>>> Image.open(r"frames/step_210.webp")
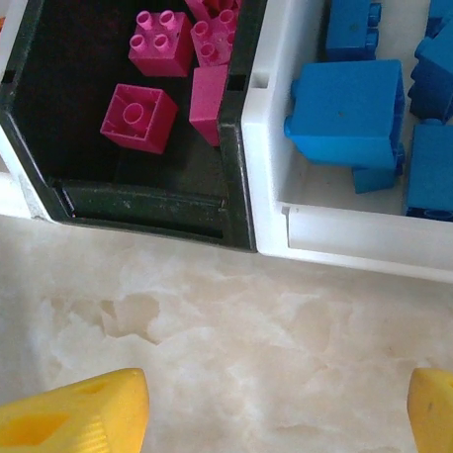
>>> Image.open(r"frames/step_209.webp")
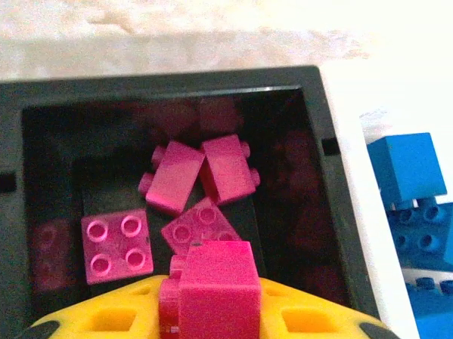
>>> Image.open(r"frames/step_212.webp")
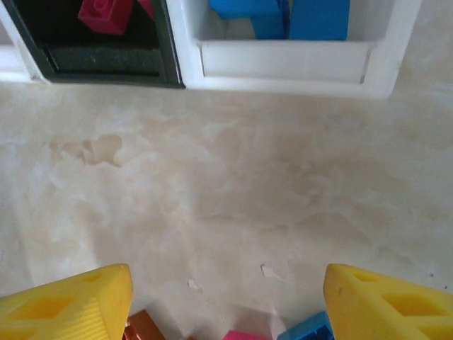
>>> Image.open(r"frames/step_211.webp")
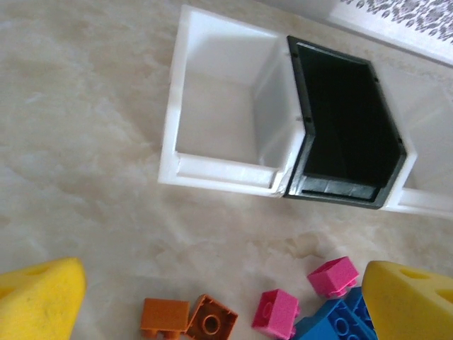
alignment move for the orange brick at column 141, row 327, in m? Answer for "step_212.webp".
left: 0.055 and down: 0.094
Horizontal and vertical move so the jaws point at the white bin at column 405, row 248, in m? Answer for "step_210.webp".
right: 0.052 and up: 0.001
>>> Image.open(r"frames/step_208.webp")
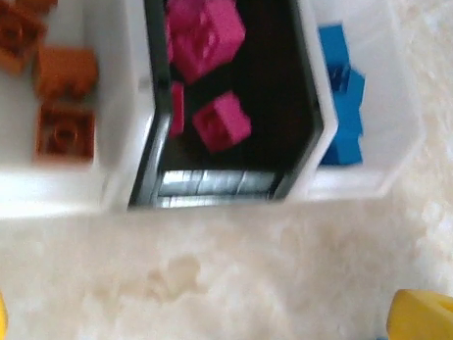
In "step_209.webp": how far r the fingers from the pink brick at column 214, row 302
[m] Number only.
0.031
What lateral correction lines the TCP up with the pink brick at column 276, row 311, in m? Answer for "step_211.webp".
right: 0.041
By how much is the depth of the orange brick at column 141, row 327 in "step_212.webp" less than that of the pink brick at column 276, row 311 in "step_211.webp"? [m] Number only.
0.038
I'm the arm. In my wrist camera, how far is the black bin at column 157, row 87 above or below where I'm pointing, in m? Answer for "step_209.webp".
up: 0.056
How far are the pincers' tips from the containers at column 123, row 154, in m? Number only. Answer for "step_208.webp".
0.120
